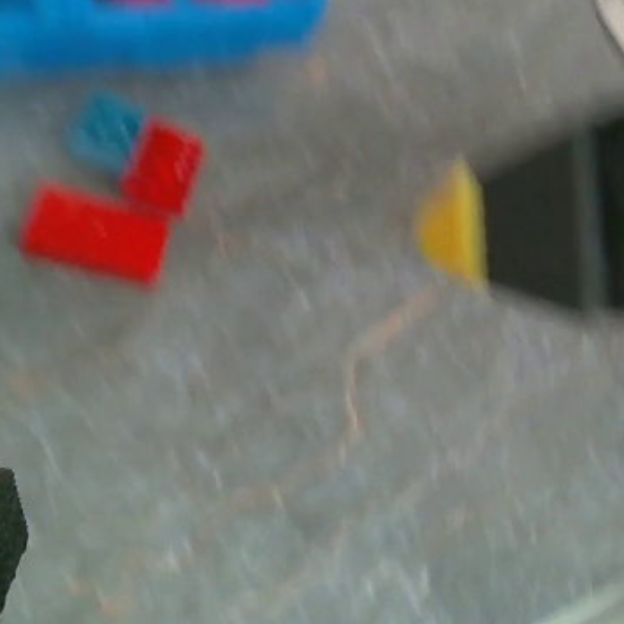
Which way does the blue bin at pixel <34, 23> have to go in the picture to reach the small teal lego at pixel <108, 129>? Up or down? down
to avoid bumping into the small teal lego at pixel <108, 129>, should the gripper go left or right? right
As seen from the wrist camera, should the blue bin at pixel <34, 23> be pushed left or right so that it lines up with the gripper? right
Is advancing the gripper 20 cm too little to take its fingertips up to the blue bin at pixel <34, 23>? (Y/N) Y
